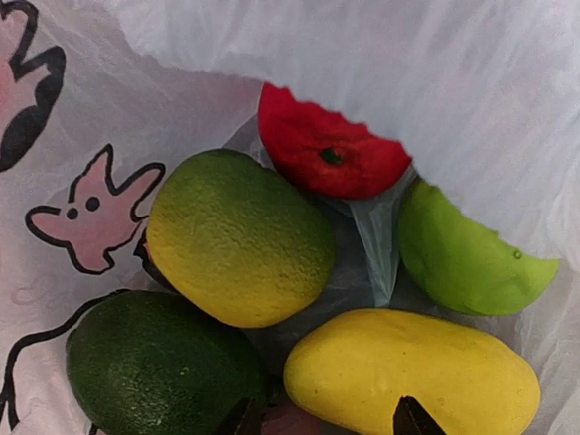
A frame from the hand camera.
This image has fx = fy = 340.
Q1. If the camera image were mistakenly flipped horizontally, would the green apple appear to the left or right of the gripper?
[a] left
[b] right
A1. a

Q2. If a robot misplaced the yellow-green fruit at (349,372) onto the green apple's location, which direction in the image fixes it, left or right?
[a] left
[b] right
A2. a

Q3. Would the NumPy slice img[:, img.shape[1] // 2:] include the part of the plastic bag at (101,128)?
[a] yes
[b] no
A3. b

